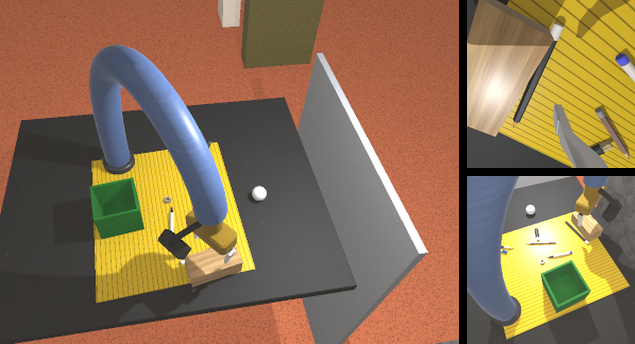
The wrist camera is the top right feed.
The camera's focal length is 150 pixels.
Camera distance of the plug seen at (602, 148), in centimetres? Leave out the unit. 23.7
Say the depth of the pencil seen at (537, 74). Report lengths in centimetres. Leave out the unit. 16.4
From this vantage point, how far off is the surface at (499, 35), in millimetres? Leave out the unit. 105
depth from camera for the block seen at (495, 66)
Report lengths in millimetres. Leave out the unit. 116
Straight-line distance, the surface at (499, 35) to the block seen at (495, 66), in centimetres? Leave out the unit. 2.5
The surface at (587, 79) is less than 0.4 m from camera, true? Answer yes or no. yes
